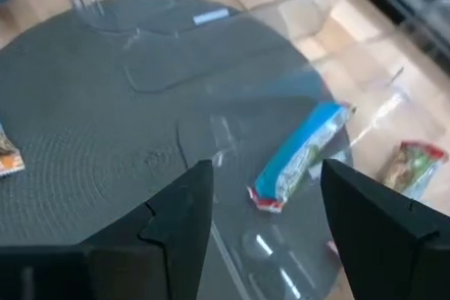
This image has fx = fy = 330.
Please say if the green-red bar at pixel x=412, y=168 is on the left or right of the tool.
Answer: right
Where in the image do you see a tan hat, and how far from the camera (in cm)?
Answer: No tan hat visible
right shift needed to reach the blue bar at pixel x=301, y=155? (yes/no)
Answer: Yes
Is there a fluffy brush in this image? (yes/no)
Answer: No
